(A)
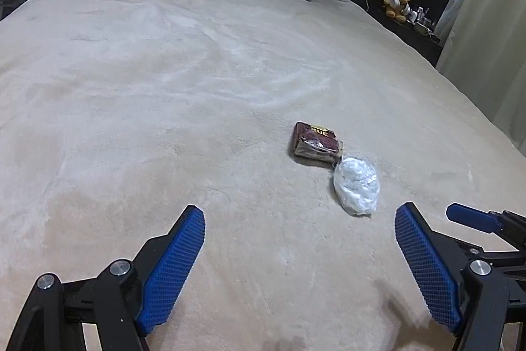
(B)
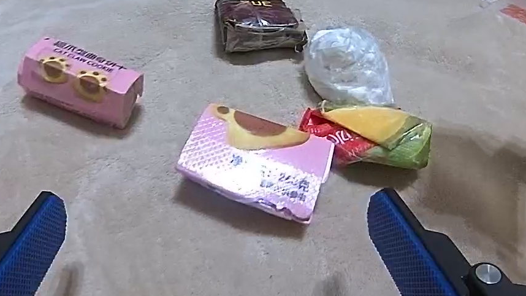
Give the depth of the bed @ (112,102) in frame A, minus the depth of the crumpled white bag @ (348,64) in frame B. 6.1 centimetres
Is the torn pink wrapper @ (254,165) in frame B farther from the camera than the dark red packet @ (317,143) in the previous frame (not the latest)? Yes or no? no
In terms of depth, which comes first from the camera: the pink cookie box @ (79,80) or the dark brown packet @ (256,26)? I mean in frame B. the pink cookie box
